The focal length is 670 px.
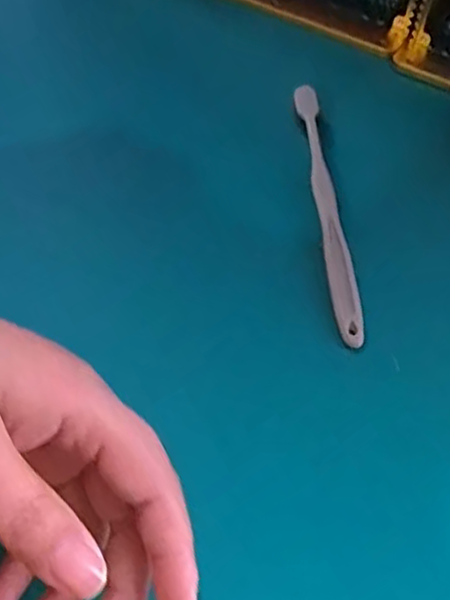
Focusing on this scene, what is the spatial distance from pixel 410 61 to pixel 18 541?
37.9 centimetres

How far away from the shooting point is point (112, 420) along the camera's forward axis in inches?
8.10

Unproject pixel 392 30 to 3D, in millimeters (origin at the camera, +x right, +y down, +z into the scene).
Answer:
(110, -179, 449)

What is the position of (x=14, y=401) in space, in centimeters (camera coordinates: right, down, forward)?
(-6.1, 2.9, 19.2)

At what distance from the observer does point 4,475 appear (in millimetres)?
186

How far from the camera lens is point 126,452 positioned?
20.6 centimetres

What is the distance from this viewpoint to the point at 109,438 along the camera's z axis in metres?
0.20

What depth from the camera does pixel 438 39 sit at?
1.439ft

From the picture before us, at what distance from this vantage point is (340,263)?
332 mm

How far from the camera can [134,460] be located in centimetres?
20.7

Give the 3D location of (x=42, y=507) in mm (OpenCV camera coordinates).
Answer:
(-52, 59, 191)

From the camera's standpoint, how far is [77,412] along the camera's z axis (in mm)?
201

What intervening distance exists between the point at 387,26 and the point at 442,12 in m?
0.04

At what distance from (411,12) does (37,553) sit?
0.40 metres

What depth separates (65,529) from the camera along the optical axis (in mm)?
193
